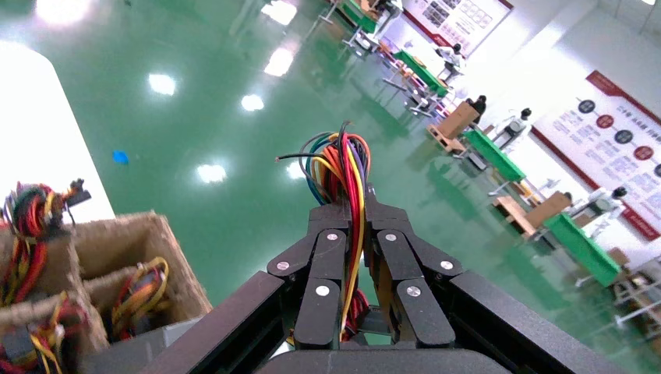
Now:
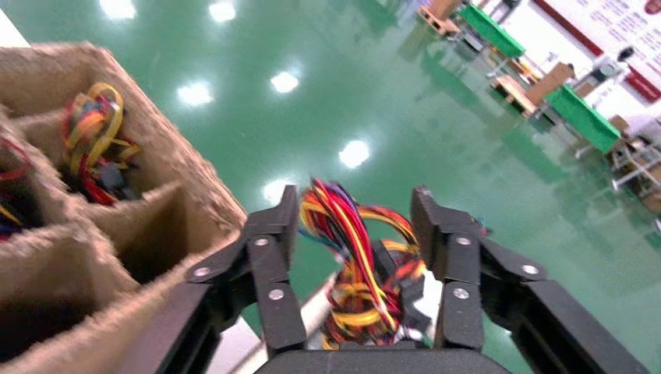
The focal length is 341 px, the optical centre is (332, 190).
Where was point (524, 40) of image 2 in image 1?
[524, 166]
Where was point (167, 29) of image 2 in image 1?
[202, 126]
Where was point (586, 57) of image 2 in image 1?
[583, 189]
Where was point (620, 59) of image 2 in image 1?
[614, 197]
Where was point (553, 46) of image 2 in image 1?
[552, 174]
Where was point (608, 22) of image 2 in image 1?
[601, 161]
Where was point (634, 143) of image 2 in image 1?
[635, 279]
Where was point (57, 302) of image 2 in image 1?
out of view
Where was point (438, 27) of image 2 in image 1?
[445, 144]
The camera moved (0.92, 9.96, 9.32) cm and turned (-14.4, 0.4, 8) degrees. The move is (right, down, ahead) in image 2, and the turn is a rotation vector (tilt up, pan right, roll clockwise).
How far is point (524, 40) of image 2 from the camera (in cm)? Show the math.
Same point in image 1: (524, 166)
Lens distortion: small
Without the rotation = (524, 166) rotated by (14.4, -0.4, -8) degrees = (521, 48)
Parallax in y = 48 - 40 = 8 px, too small to triangulate
Depth by eye: about 542.8 cm
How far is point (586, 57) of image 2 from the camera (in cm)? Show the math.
Same point in image 1: (583, 189)
Lens distortion: small
Without the rotation = (583, 189) rotated by (14.4, -0.4, -8) degrees = (582, 65)
Parallax in y = 65 - 57 = 8 px, too small to triangulate
Depth by eye: about 511.8 cm
